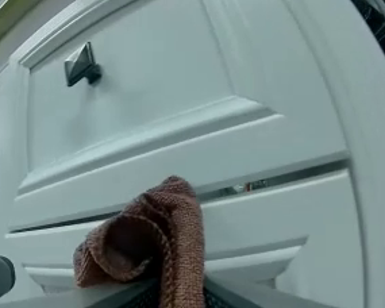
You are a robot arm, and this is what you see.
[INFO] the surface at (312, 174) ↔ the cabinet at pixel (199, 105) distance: 77 mm.
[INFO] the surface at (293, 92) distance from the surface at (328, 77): 25 mm.
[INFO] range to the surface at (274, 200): 103 mm.
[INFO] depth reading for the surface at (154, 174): 123 mm.
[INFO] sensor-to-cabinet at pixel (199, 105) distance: 127 mm.
